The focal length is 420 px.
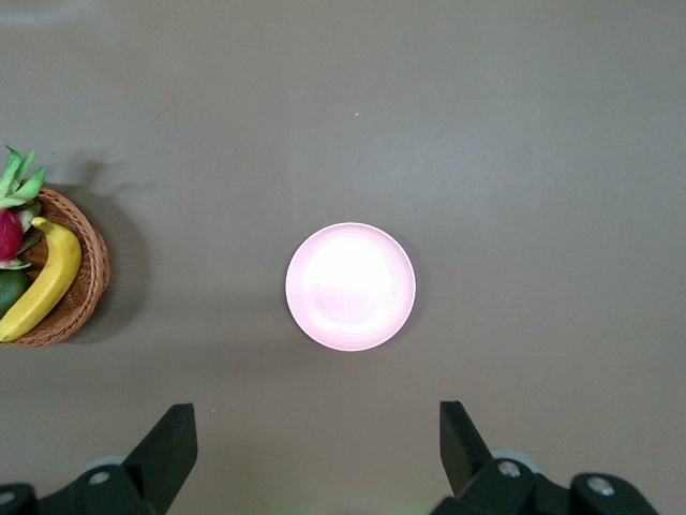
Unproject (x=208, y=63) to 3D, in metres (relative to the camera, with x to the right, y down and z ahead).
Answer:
(-0.211, -0.300, 0.633)

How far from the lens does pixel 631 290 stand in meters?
0.641

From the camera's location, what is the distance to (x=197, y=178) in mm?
649

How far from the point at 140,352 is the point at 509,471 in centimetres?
69.3

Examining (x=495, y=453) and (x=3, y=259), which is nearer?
(x=3, y=259)

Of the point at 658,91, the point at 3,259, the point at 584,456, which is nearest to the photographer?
the point at 3,259

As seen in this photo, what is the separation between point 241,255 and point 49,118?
37.2cm

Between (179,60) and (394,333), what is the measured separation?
0.535 m

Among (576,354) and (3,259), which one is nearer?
(3,259)

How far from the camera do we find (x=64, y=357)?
2.231ft

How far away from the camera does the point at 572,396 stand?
658 mm

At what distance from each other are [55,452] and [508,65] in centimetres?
96.3

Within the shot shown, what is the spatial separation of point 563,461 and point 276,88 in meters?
0.750

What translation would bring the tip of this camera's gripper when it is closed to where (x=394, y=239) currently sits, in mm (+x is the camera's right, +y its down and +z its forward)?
(87, -90, 481)

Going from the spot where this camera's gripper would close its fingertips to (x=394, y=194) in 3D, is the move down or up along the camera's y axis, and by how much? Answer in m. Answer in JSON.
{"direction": "up", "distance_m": 0.159}

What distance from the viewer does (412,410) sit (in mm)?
668

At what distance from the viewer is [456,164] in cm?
63.4

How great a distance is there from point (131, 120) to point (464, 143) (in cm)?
51.9

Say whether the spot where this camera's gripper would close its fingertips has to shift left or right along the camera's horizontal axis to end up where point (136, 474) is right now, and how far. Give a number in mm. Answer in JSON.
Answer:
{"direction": "left", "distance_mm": 46}

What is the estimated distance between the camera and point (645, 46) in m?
0.611

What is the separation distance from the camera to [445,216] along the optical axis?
641mm

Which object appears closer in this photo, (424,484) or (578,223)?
(578,223)

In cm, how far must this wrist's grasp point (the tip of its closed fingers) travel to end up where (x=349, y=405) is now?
53.7

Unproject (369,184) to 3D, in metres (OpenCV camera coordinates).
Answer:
(0.036, -0.116, 0.641)

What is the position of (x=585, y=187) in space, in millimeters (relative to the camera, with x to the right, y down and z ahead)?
(368, -110, 630)

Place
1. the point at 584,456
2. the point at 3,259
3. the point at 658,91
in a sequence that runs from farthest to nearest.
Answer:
the point at 584,456 > the point at 658,91 > the point at 3,259

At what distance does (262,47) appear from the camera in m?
0.629
